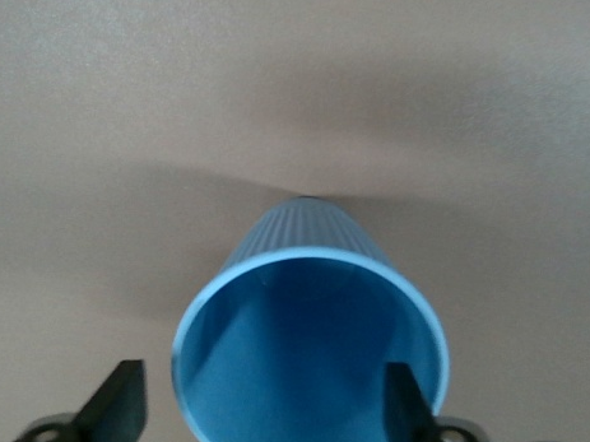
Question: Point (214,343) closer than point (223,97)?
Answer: Yes

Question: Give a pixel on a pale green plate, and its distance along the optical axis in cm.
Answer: I don't see the pale green plate anywhere in the frame.

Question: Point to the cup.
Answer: (310,366)

